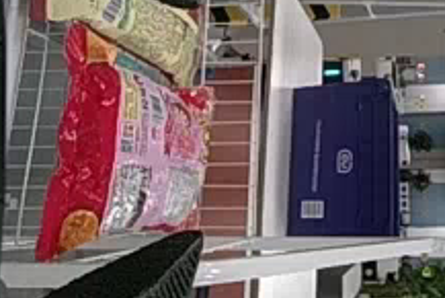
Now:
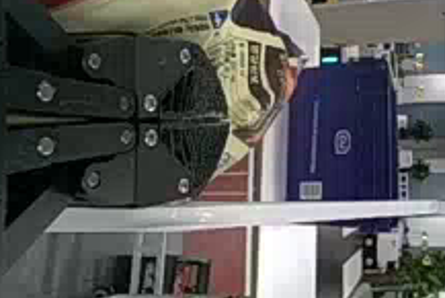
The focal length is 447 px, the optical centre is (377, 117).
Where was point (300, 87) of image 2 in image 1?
[302, 104]
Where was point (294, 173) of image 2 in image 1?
[295, 190]
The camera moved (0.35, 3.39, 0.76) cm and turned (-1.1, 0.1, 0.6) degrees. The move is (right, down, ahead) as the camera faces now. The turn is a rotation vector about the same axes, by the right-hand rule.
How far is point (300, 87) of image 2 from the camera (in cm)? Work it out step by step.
Same point in image 1: (302, 104)
Lens distortion: small
Without the rotation = (302, 104) rotated by (1.1, -0.1, -0.6) degrees = (301, 96)
Parallax in y = 96 - 87 = 9 px, too small to triangulate
Depth ~ 144.6 cm
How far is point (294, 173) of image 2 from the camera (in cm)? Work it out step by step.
Same point in image 1: (295, 190)
Lens distortion: small
Without the rotation = (295, 190) rotated by (1.1, -0.1, -0.6) degrees = (295, 182)
Parallax in y = 182 - 173 = 9 px, too small to triangulate
Depth ~ 138.6 cm
